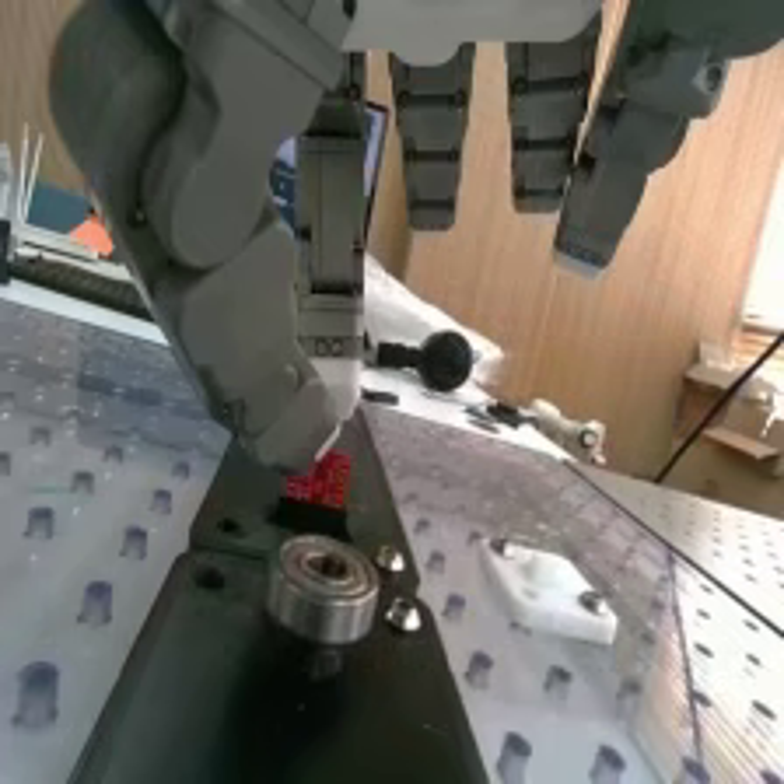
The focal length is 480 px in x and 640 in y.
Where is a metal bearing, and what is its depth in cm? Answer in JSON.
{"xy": [323, 586], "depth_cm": 9.7}
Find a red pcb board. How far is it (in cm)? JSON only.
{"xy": [323, 477], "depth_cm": 15.5}
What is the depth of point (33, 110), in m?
2.35
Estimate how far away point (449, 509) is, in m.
0.23
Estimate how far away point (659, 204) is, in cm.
288.8
